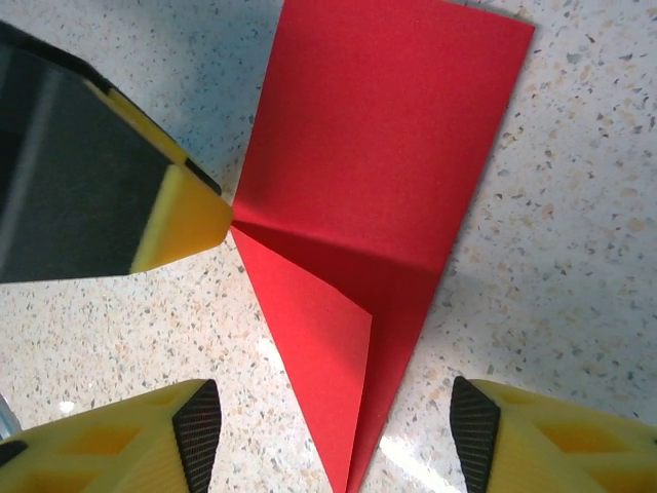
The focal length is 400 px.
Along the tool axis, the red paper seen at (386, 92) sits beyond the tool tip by 10 cm.
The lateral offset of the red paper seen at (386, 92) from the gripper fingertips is 2 cm right.
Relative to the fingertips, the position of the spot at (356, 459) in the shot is lower.
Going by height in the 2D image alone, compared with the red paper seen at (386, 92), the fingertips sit lower.
